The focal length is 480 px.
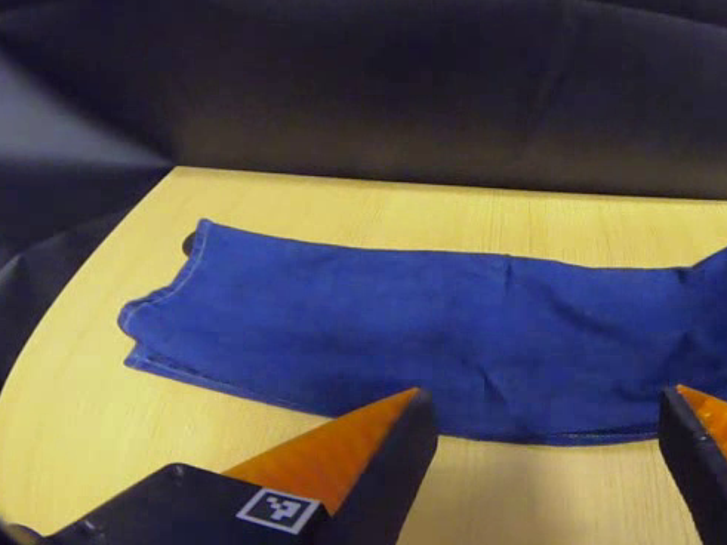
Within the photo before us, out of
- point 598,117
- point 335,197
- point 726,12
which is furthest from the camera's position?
point 335,197

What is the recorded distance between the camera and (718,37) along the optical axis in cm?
23.2

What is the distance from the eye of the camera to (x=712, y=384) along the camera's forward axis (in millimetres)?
254

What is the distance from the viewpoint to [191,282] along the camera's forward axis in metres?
0.395

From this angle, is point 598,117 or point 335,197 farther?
point 335,197

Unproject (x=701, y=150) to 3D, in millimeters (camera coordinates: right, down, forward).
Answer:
(305, -122, 337)

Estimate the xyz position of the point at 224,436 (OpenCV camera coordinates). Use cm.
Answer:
(-10.7, 13.0, 31.0)

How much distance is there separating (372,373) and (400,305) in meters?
0.071

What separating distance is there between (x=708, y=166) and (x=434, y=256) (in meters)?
0.287

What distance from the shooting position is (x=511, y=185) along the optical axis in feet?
1.456

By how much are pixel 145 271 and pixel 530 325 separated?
1.166 feet

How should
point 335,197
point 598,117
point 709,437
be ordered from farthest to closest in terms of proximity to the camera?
point 335,197
point 598,117
point 709,437

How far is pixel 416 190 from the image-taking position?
48.1 centimetres

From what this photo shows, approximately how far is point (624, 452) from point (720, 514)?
0.211 m

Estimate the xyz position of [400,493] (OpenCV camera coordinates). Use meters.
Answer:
(0.004, 0.072, 0.124)

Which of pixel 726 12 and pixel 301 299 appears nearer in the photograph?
pixel 726 12

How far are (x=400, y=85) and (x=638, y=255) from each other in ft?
0.899

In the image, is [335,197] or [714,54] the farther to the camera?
[335,197]

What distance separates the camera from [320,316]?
0.373 meters

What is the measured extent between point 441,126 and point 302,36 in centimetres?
15.1

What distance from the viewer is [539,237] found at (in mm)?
411

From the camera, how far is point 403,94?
36.8cm

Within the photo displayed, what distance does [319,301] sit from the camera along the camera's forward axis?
0.384 meters
